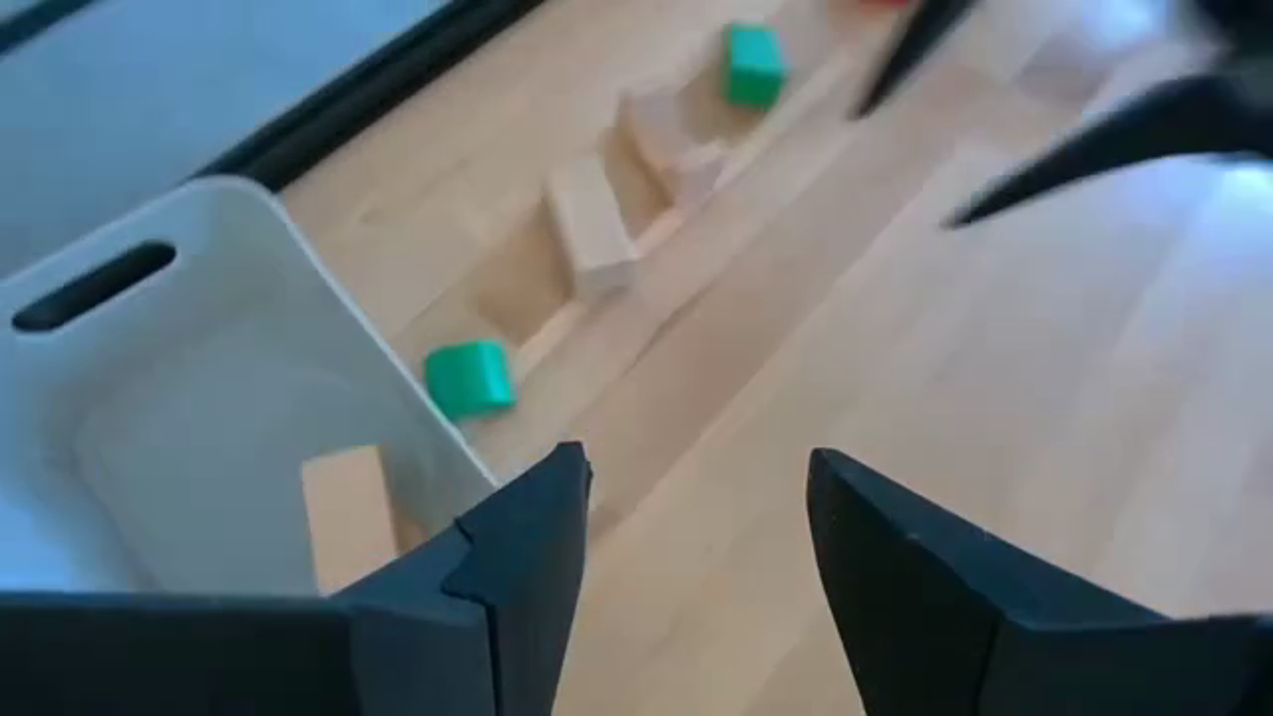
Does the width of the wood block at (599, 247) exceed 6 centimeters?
No
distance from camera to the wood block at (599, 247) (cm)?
31.0 centimeters
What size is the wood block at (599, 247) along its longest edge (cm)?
6.6 centimeters
